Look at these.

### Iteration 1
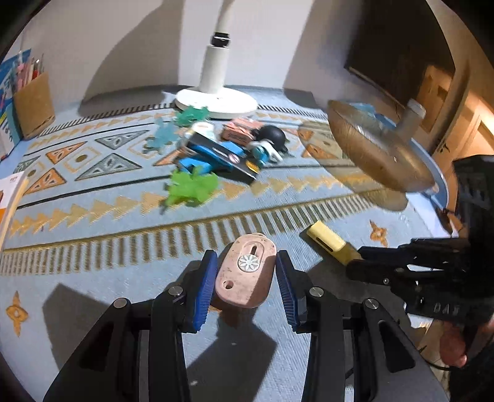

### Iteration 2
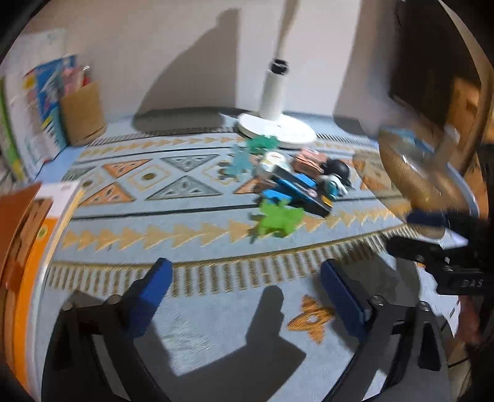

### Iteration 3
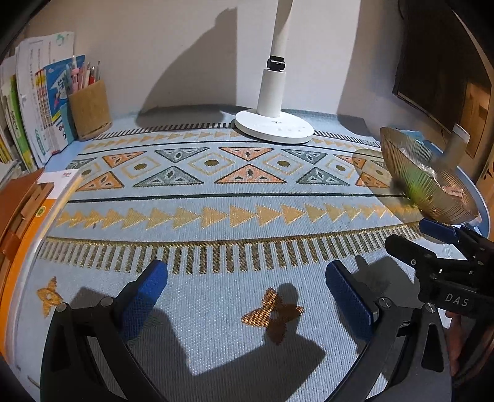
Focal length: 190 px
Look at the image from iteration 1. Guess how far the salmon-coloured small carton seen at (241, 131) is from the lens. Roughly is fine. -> Roughly 23 centimetres.
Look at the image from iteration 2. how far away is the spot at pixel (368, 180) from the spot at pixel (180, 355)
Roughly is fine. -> Roughly 35 centimetres.
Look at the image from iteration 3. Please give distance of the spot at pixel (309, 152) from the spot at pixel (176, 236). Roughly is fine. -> Roughly 24 centimetres.
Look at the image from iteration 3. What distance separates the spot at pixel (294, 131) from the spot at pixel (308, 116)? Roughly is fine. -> Roughly 16 centimetres.
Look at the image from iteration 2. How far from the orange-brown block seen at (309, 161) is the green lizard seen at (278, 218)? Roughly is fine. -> Roughly 12 centimetres.
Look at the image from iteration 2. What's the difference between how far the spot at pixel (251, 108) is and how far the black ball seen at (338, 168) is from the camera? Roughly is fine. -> Roughly 18 centimetres.
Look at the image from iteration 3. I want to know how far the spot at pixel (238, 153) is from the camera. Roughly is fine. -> Roughly 26 centimetres.
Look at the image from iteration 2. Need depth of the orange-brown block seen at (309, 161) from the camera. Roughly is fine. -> Roughly 25 centimetres.
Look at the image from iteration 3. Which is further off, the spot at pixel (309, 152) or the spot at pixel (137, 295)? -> The spot at pixel (309, 152).
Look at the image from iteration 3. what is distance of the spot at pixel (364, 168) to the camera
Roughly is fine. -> Roughly 28 centimetres.
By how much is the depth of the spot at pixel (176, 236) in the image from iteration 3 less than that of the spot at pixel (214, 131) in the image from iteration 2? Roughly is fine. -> 16 centimetres.
